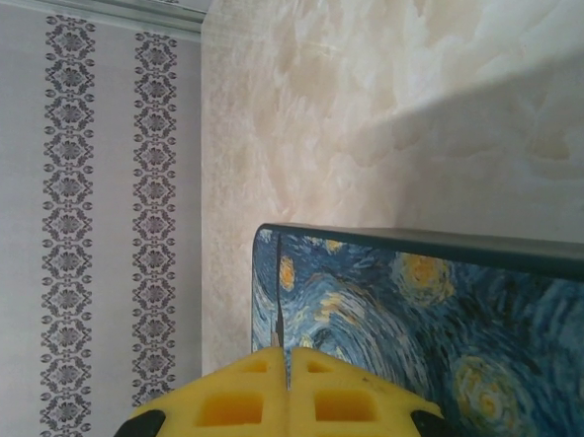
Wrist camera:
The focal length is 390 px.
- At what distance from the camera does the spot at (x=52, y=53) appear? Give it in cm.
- About 61.4 centimetres.
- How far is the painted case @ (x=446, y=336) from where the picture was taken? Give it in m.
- The depth is 0.076 metres.
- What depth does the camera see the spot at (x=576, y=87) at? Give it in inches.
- Roughly 4.9 inches.
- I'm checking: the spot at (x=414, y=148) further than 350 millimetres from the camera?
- no
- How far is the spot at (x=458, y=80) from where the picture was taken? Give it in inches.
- Close to 6.6 inches.
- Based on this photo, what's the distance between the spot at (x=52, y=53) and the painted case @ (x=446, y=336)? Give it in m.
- approx 0.738 metres
